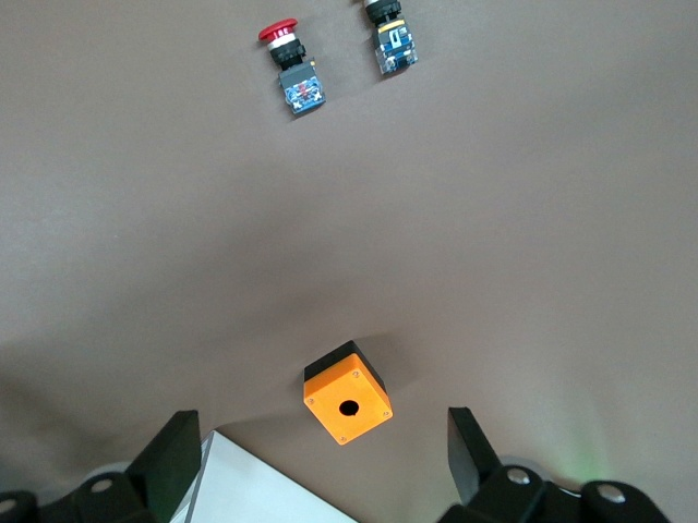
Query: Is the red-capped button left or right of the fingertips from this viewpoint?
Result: left
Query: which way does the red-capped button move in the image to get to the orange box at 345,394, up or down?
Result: down
